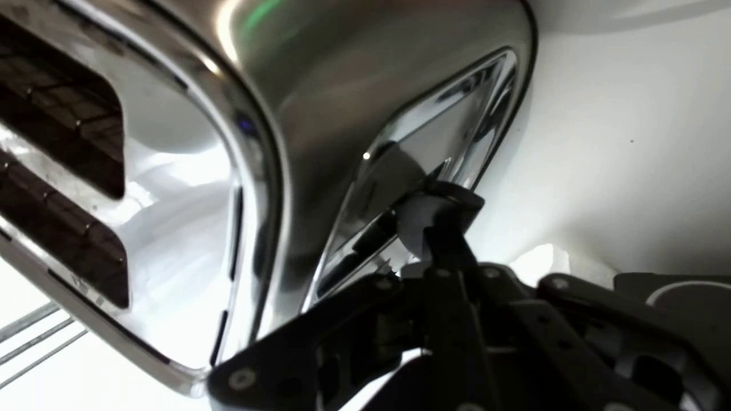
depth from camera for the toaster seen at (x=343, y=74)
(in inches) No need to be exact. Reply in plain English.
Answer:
Roughly 4 inches.
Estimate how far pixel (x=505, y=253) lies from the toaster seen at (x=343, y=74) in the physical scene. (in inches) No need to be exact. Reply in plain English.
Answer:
8 inches
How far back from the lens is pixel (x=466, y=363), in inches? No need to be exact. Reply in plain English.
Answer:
I'd estimate 3 inches.
